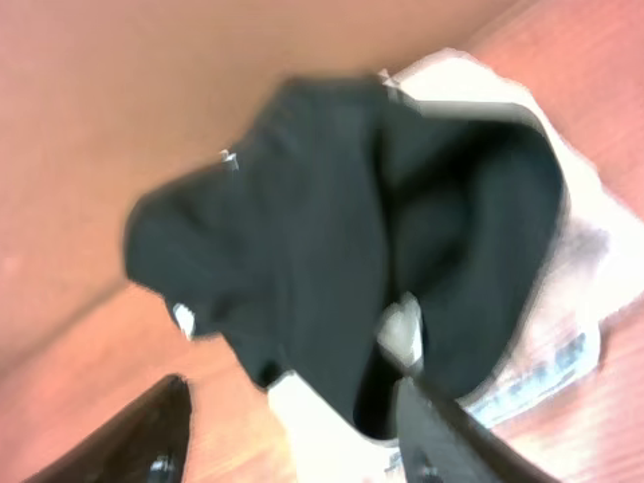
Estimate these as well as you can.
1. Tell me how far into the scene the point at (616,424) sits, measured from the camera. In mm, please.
It's roughly 287 mm from the lens.
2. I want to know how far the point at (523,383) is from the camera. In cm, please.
Approximately 31.0 cm.
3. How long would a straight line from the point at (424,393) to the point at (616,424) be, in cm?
27.9 cm or so.
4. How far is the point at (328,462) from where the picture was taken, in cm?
35.4 cm.
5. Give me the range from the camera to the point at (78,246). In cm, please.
46.3 cm or so.
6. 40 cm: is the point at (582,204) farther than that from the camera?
No.
